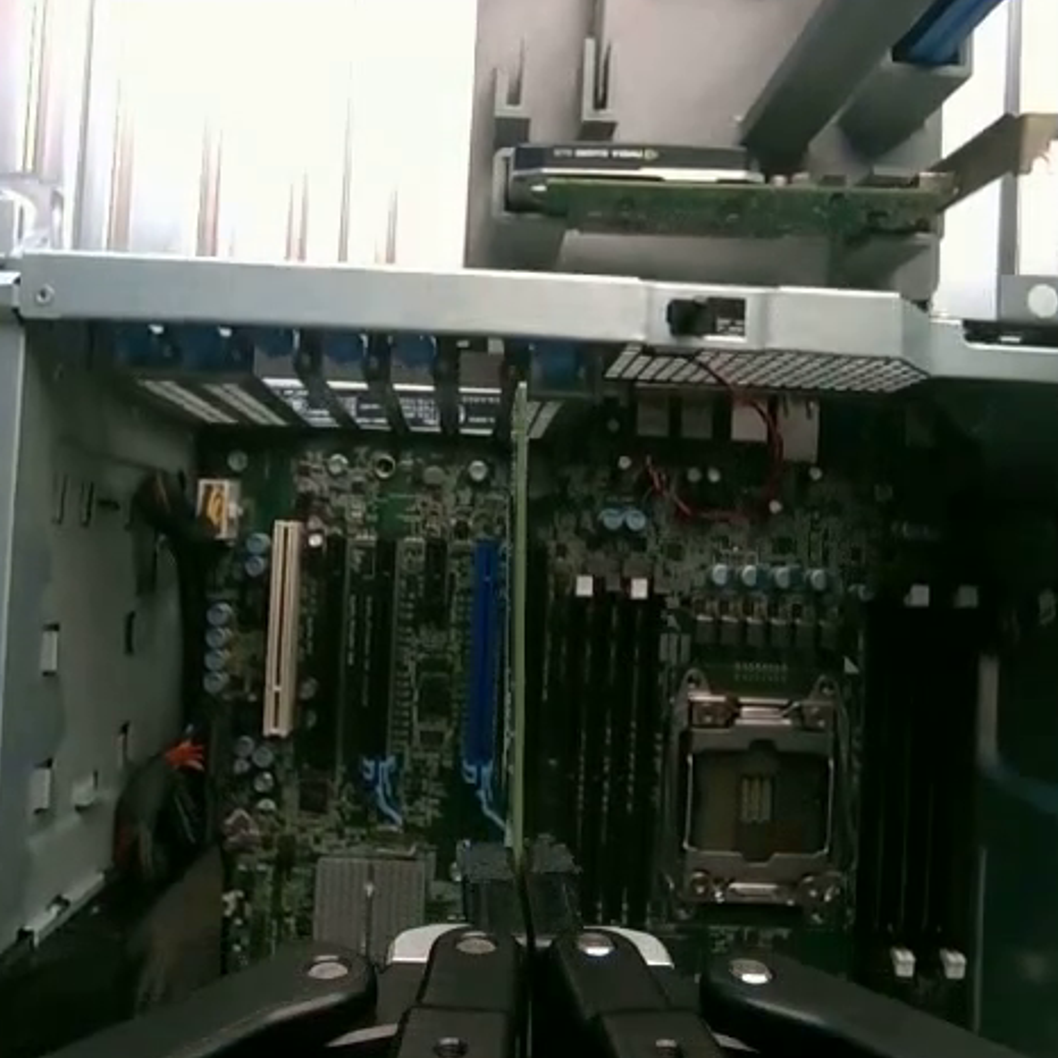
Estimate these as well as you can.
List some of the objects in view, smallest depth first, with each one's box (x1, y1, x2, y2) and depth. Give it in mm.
- blue plastic clip: [393, 334, 438, 370]; 259 mm
- blue plastic clip: [531, 341, 581, 391]; 259 mm
- blue plastic clip: [322, 331, 366, 366]; 259 mm
- green circuit board: [540, 177, 949, 241]; 339 mm
- blue plastic clip: [375, 756, 404, 829]; 359 mm
- computer motherboard: [200, 397, 940, 972]; 370 mm

